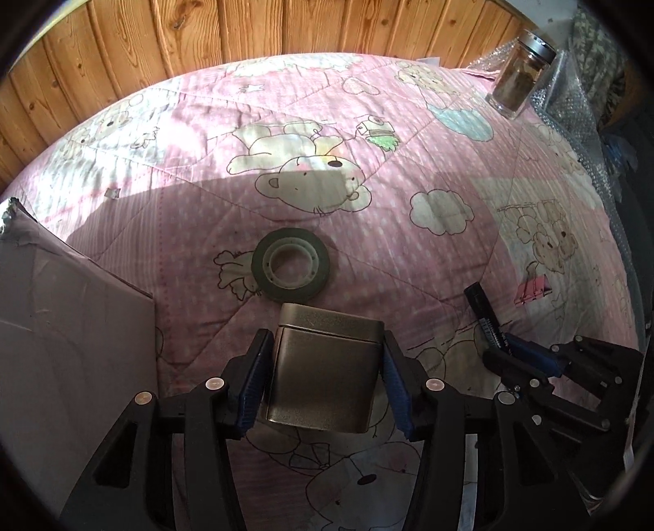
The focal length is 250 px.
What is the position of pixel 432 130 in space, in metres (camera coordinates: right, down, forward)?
(0.123, -0.159, 0.233)

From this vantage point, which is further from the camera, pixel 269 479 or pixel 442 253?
pixel 442 253

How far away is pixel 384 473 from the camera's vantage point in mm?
117

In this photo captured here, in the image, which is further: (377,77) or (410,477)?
(377,77)

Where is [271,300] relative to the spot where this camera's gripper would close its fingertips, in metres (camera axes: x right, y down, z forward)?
(-0.031, -0.017, 0.020)

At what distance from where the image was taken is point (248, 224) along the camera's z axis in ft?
0.55

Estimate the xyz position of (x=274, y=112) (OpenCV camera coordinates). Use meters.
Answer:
(-0.050, -0.160, 0.215)

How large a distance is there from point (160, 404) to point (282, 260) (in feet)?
0.37

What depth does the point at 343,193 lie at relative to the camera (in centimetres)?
18.4

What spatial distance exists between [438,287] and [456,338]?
3.8 centimetres

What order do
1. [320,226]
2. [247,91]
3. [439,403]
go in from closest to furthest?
1. [439,403]
2. [320,226]
3. [247,91]

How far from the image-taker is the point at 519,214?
205 millimetres

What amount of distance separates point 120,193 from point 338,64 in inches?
12.86

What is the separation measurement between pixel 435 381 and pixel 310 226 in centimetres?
12.8

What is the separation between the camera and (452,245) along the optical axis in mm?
179

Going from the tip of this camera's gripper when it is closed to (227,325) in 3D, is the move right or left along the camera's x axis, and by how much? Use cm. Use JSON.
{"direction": "left", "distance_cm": 5.8}

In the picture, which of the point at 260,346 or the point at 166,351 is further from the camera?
the point at 166,351

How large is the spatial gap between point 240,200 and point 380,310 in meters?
0.12

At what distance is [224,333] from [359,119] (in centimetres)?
22.9

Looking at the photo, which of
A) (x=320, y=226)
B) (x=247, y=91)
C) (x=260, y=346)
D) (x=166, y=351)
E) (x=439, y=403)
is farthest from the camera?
(x=247, y=91)

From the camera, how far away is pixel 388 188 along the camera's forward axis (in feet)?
0.63

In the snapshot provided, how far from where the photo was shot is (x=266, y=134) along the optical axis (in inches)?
7.93

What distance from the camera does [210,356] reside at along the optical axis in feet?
0.44

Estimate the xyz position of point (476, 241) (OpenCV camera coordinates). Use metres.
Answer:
(0.129, -0.025, 0.184)

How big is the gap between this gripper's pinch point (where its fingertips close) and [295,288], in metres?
0.04

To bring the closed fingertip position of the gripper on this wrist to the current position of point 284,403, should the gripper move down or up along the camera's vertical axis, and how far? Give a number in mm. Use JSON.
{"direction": "down", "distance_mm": 22}

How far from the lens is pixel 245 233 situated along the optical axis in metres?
0.17
